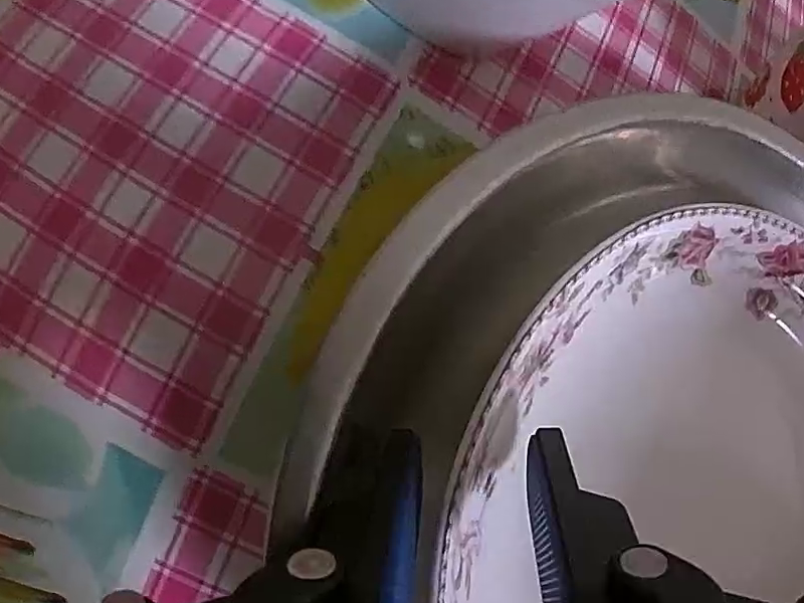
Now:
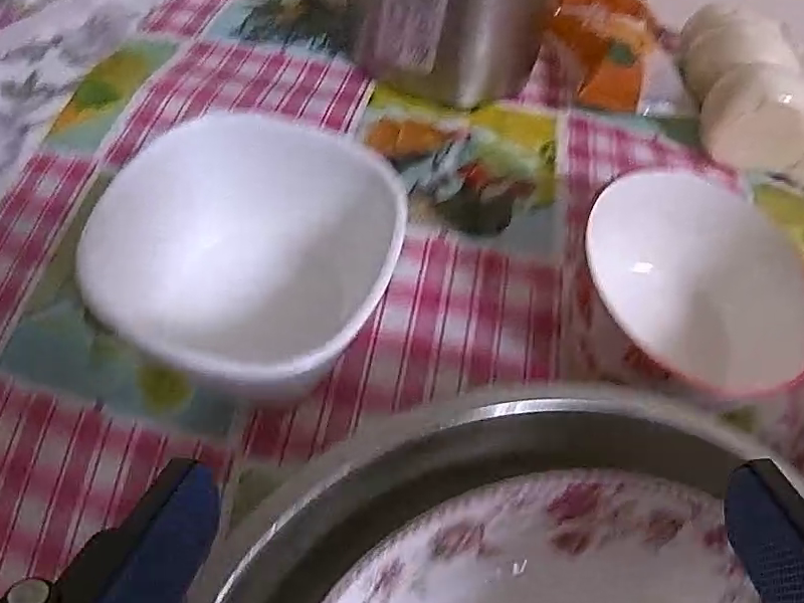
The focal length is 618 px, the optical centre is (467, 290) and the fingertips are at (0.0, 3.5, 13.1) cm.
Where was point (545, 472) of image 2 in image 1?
[780, 218]
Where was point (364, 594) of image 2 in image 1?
[604, 272]
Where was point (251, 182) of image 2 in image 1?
out of view
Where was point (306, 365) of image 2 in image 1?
out of view
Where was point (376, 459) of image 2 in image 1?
[651, 127]
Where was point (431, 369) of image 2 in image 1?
[617, 85]
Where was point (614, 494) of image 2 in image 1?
out of view
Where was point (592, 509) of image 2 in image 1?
[795, 274]
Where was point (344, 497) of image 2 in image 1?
[589, 159]
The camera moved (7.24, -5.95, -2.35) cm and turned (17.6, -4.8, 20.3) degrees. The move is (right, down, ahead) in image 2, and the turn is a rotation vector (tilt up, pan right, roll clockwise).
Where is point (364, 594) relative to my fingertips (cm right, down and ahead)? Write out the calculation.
In image 1: (604, 272)
Lens distortion: large, but it has little effect on this depth
Without the rotation = (604, 272) rotated by (-17.6, 4.8, -20.3) degrees = (682, 405)
Shift in x = 682 - 364 = 318 px
Pixels from centre = 682 - 467 = 215 px
Depth = (focal length × move right - pixels from centre × move ahead) / shift = (618 × 7.24 - 215 × (-2.35)) / 318 = (4474.32 - (-505.25)) / 318 = 4979.57 / 318 = 15.7 cm
Right of the camera ≈ -2.9 cm
Down from the camera ≈ 8.5 cm
From the fingertips = (right, down, depth) - fingertips = (-2.9, 8.5, 15.7) - (0.0, 3.5, 13.1) = (-2.9, 5.0, 2.6) cm
Would the fingertips close on that exact spot? no
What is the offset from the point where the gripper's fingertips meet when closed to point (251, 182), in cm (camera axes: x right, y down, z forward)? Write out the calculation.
In image 1: out of view, so can't triangulate
Estimated depth ≈ 23.9 cm
Right of the camera ≈ -8.8 cm
Down from the camera ≈ -4.4 cm
From the fingertips = (right, down, depth) - fingertips = (-8.8, -4.4, 23.9) - (0.0, 3.5, 13.1) = (-8.8, -7.9, 10.8) cm
Would the fingertips close on that exact spot? no
